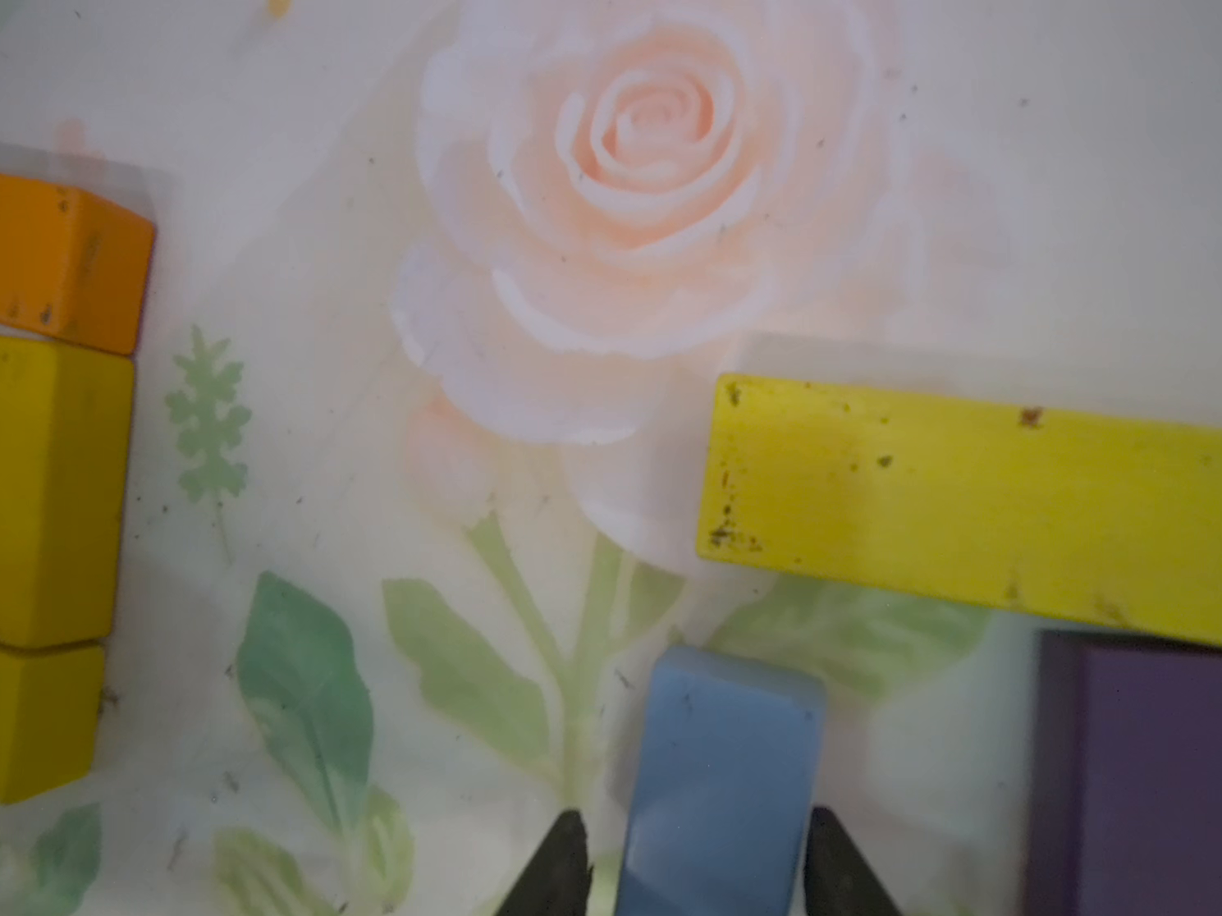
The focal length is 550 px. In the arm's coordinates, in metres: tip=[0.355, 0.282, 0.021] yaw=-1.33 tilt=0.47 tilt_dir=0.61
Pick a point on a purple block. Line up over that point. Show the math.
Purple block: pixel (1173, 810)
Spot straight below the gripper: (697, 827)
Error right in the picture ~ 0.071 m
Error up in the picture ~ 0.011 m
Picture right, in the arm's axes = (cos(yaw), sin(yaw)) = (cos(-1.33), sin(-1.33)) = (0.238, -0.971)
Picture up, in the arm's axes = (-sin(yaw), cos(yaw)) = (0.971, 0.238)
Move = error right * picture right + error up * picture up = 0.071 * (0.238, -0.971) + 0.011 * (0.971, 0.238) = (0.028, -0.066) m
Target = tip + move = (0.355, 0.282) + (0.028, -0.066) = (0.383, 0.216) m
Distance to move = sqrt(0.028**2 + (-0.066)**2) = 0.072 m
Lined up before moving (within 0.02 m)? 0.072 >= 0.02, so no
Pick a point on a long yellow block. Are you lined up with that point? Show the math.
Long yellow block: pixel (1022, 502)
Spot straight below the gripper: (697, 827)
Error right in the picture ~ 0.049 m
Error up in the picture ~ 0.053 m
Picture right, in the arm's axes = (cos(yaw), sin(yaw)) = (cos(-1.33), sin(-1.33)) = (0.238, -0.971)
Picture up, in the arm's axes = (-sin(yaw), cos(yaw)) = (0.971, 0.238)
Move = error right * picture right + error up * picture up = 0.049 * (0.238, -0.971) + 0.053 * (0.971, 0.238) = (0.063, -0.035) m
Target = tip + move = (0.355, 0.282) + (0.063, -0.035) = (0.418, 0.247) m
Distance to move = sqrt(0.063**2 + (-0.035)**2) = 0.072 m
Lined up (within 0.02 m)? 0.072 >= 0.02, so no
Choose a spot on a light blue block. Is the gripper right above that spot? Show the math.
Light blue block: pixel (722, 748)
Spot straight below the gripper: (697, 827)
Error right in the picture ~ 0.005 m
Error up in the picture ~ 0.016 m
Picture right, in the arm's axes = (cos(yaw), sin(yaw)) = (cos(-1.33), sin(-1.33)) = (0.238, -0.971)
Picture up, in the arm's axes = (-sin(yaw), cos(yaw)) = (0.971, 0.238)
Move = error right * picture right + error up * picture up = 0.005 * (0.238, -0.971) + 0.016 * (0.971, 0.238) = (0.017, -0.001) m
Target = tip + move = (0.355, 0.282) + (0.017, -0.001) = (0.372, 0.281) m
Distance to move = sqrt(0.017**2 + (-0.001)**2) = 0.017 m
Lined up (within 0.02 m)? 0.017 < 0.02, so yes
